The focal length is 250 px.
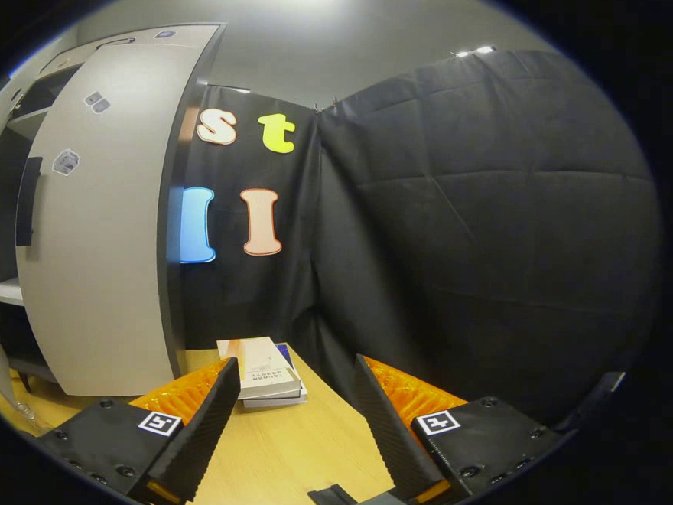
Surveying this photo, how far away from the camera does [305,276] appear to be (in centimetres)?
109.5

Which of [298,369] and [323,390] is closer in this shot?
[323,390]

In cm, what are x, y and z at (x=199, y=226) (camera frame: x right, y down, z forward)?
(-45.0, -10.4, 71.0)

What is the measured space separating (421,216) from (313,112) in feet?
3.081

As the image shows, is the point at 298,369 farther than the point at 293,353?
No

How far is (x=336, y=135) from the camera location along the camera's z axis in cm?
105.2

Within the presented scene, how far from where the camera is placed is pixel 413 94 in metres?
0.723

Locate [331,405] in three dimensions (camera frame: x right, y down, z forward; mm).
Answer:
(7, 452, 520)

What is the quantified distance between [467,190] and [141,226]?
2.624ft

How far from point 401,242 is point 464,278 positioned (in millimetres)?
262

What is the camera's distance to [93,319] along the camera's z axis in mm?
229

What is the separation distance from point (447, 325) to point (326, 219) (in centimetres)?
70.8

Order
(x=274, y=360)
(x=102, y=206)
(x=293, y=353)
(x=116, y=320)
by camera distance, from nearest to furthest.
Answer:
(x=102, y=206) → (x=116, y=320) → (x=274, y=360) → (x=293, y=353)

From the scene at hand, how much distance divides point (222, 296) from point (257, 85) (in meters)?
1.274

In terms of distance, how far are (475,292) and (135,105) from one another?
3.061 feet

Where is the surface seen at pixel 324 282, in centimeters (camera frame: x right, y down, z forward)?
(-5.0, 15.0, 105.6)

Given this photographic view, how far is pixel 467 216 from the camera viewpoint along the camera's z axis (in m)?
0.646

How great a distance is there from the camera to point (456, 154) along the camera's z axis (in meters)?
0.647

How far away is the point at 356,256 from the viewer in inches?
38.03

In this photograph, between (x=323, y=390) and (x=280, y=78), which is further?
(x=280, y=78)

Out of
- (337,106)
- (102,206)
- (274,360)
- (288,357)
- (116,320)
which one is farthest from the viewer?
(337,106)

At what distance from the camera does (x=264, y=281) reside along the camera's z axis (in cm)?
96.2

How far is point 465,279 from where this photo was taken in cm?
65.7
